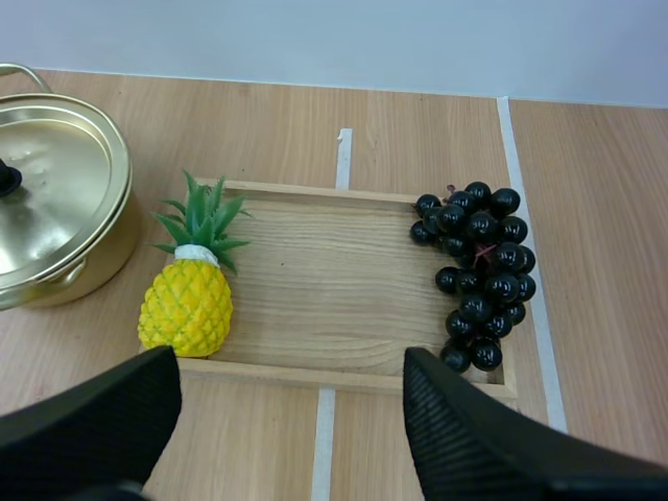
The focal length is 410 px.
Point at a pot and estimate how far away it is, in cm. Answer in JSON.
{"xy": [68, 204], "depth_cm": 27.9}
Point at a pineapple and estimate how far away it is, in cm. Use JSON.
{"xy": [186, 308], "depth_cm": 25.2}
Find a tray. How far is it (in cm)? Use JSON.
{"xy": [335, 292], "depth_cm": 32.0}
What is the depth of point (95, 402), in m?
0.078
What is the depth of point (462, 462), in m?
0.074
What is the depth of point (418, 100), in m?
0.427
